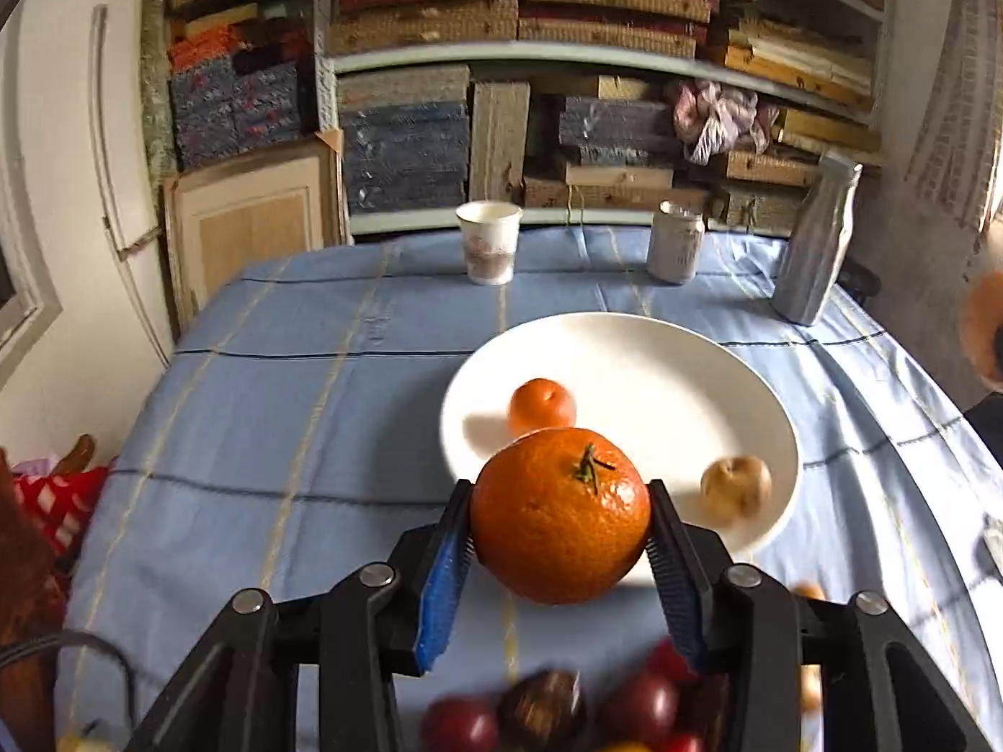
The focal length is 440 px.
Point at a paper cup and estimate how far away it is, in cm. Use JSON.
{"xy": [488, 240], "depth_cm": 46.2}
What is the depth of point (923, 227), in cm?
110.4
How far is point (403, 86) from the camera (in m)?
1.006
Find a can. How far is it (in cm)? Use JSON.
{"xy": [675, 240], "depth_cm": 49.4}
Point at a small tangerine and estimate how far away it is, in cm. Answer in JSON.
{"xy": [542, 405], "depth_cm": 28.5}
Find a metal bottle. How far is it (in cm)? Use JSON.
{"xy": [816, 240], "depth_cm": 42.8}
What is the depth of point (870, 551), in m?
0.245
